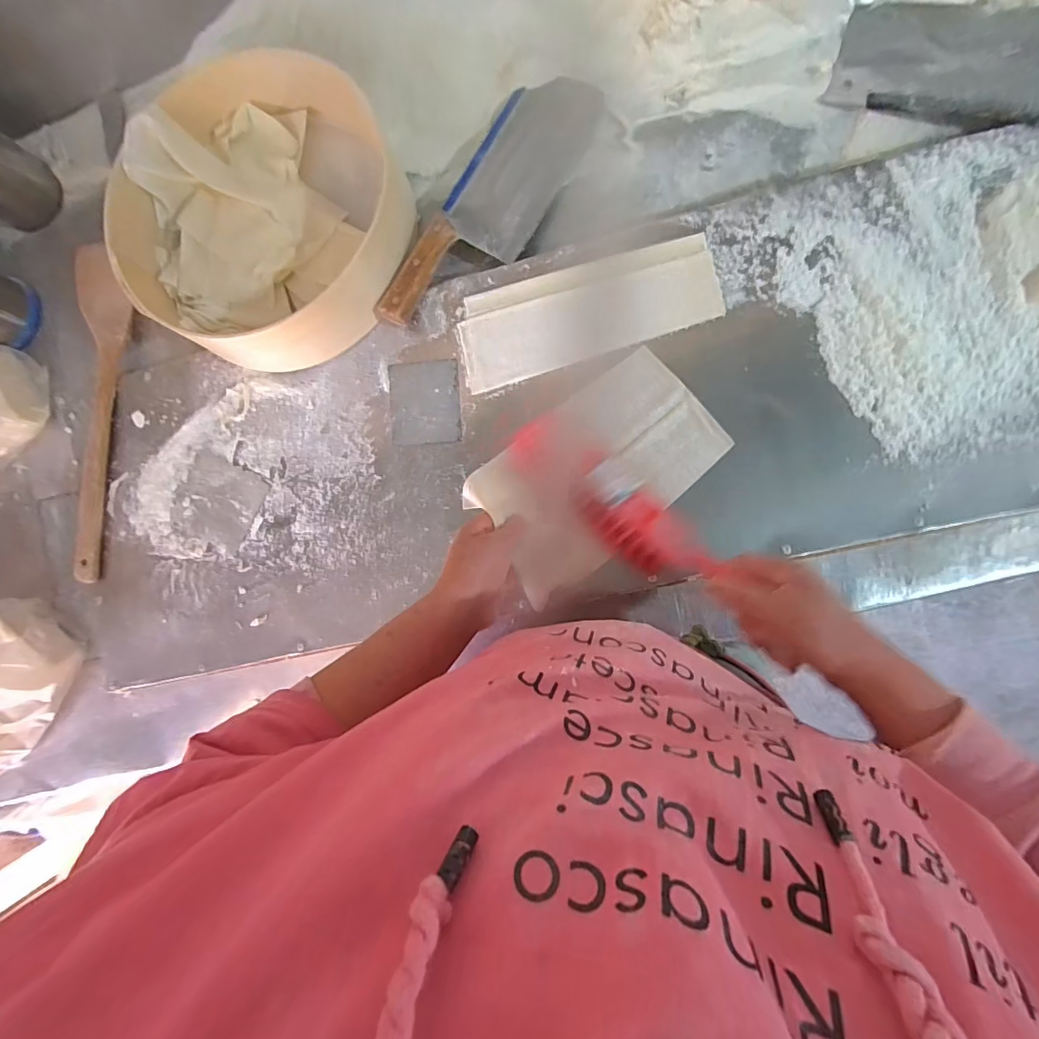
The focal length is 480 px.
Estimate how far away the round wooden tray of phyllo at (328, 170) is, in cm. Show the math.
Endpoints: (262, 48), (262, 373)
Actual size: about 32.1 cm
Apparent size = 373 - 48 = 325 px
Depth = focal length * actual size / apparent size = 480 * 32.1 / 325 = 47.4 cm
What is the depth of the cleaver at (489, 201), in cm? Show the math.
Endpoints: (566, 77), (405, 326)
Actual size: about 30.5 cm
Apparent size = sqrt((566 - 405)^2 + (326 - 77)^2) = 297 px
Depth = focal length * actual size / apparent size = 480 * 30.5 / 297 = 49.3 cm
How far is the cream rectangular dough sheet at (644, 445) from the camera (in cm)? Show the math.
Endpoints: (522, 593), (727, 433)
Actual size: about 24.9 cm
Apparent size = sqrt((727 - 522)^2 + (593 - 433)^2) = 260 px
Depth = focal length * actual size / apparent size = 480 * 24.9 / 260 = 46.0 cm
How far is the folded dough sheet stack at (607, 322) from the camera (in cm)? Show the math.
Endpoints: (460, 350), (717, 273)
Actual size: about 26.4 cm
Apparent size = sqrt((717 - 460)^2 + (350 - 273)^2) = 268 px
Depth = focal length * actual size / apparent size = 480 * 26.4 / 268 = 47.3 cm
